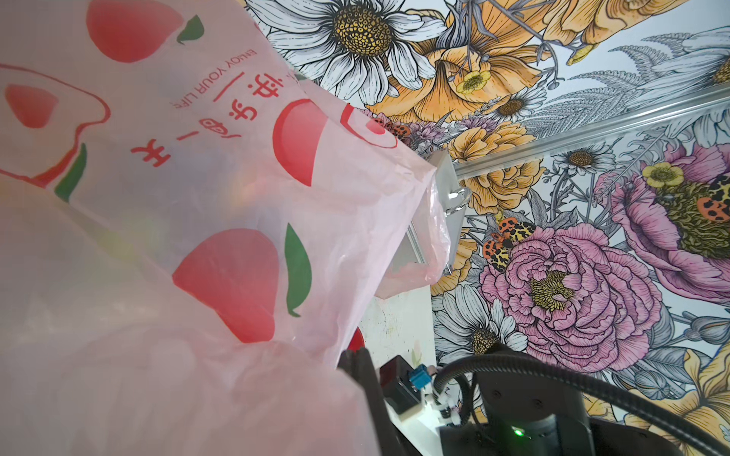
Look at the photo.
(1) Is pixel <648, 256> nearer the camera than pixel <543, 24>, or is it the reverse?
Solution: Pixel <543, 24>.
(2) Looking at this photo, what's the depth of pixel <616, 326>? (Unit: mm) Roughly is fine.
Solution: 590 mm.
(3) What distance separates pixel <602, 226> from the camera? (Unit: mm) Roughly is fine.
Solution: 638 mm.
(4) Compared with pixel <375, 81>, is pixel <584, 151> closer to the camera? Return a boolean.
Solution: False
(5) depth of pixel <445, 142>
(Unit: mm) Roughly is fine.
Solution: 735 mm.
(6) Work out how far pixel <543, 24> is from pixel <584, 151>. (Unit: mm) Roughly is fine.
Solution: 425 mm.
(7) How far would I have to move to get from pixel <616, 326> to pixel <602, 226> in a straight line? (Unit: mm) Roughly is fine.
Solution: 220 mm.
